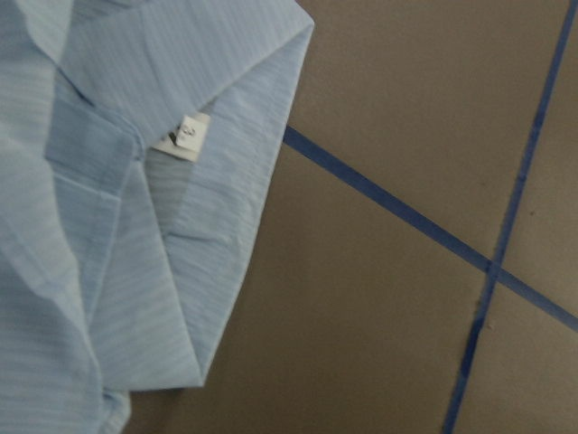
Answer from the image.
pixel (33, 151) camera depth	6.7 inches
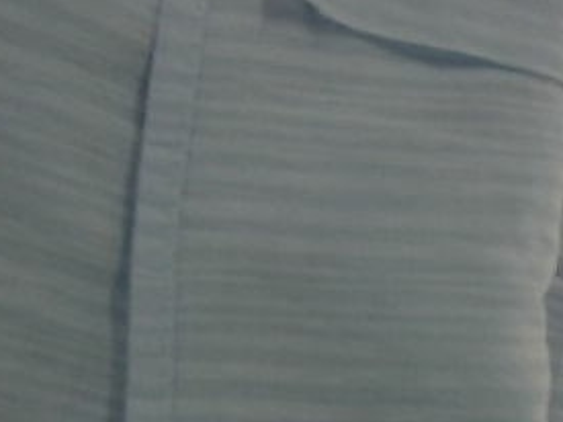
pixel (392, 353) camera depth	7.0 inches
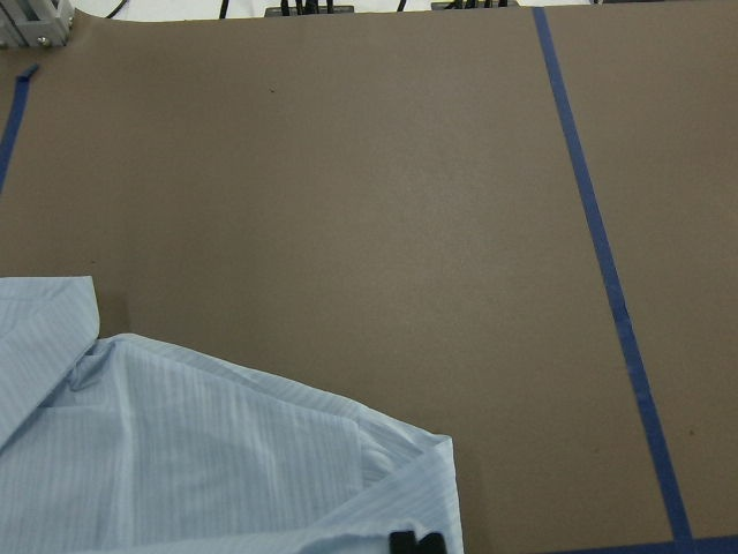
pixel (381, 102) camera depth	15.5 inches
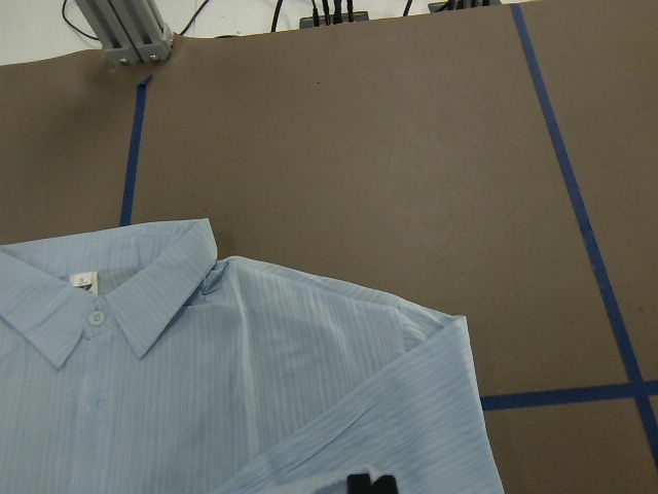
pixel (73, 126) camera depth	19.1 inches
